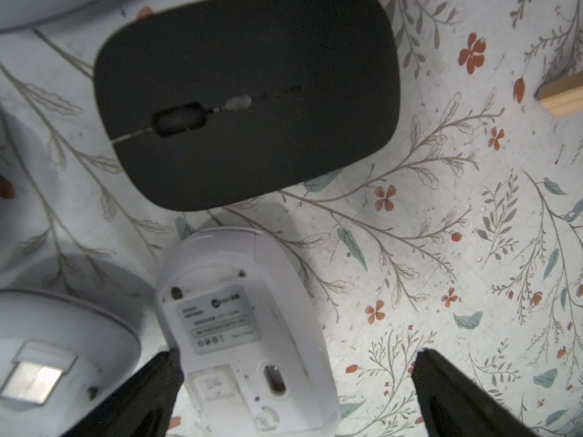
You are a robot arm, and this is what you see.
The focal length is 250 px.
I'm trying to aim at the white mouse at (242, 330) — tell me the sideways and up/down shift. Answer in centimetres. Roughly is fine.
2 centimeters to the left, 2 centimeters up

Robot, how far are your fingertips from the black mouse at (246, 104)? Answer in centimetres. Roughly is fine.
approx. 9 centimeters

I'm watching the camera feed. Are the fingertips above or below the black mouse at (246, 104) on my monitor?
below

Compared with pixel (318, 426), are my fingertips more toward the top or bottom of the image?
top

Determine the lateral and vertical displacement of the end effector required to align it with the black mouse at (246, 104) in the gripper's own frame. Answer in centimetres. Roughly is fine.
2 centimeters to the left, 8 centimeters up

